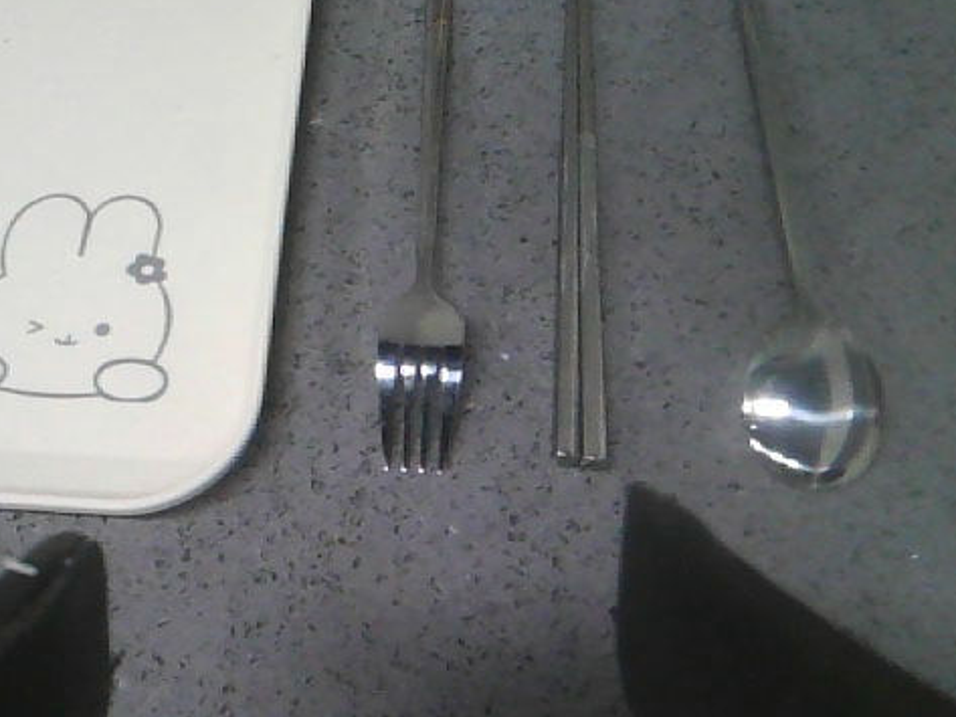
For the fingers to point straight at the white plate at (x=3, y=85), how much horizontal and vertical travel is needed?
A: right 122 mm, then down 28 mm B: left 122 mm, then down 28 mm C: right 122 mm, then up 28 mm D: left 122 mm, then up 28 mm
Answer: D: left 122 mm, then up 28 mm
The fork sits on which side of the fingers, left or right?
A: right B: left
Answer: A: right
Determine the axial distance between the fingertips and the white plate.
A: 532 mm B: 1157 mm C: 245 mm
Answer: C: 245 mm
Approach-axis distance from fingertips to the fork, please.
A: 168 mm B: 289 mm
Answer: A: 168 mm
